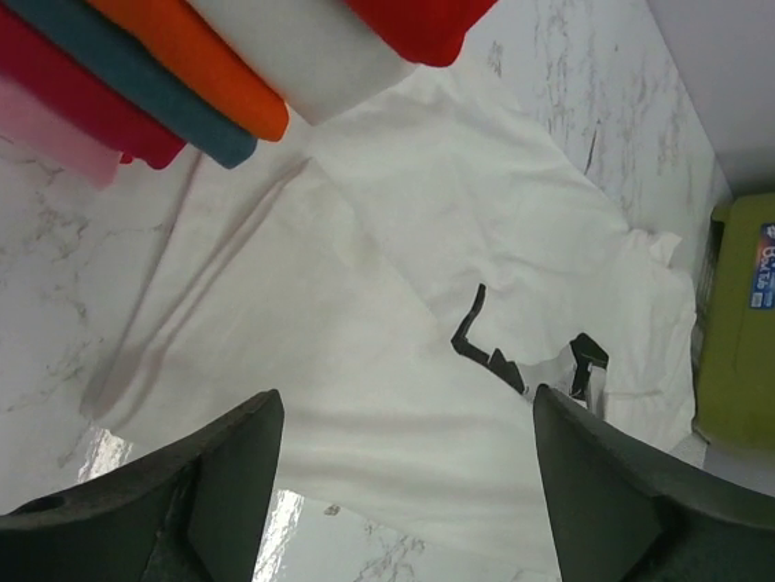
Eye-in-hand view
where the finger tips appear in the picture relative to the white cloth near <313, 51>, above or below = below
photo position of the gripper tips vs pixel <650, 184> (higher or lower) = lower
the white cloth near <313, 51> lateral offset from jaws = left 0.9 in
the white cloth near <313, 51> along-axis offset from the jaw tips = 2.5 in
